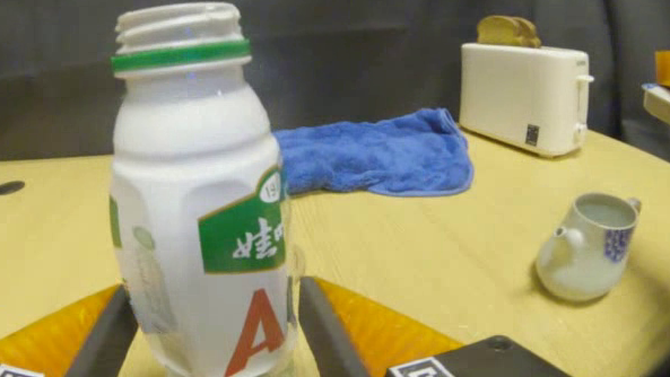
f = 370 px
**Question:** distance from camera to the surface at x=190, y=121?
**Answer:** 81mm

**Question:** Less than 100mm between the lens and the surface at x=487, y=238? (Y/N)
**Answer:** N

**Question:** is the surface at x=339, y=327 closer than 50mm to the camera
(Y/N)
**Answer:** N

**Question:** camera distance: the surface at x=232, y=137 less than the surface at x=374, y=292? (Y/N)
**Answer:** Y

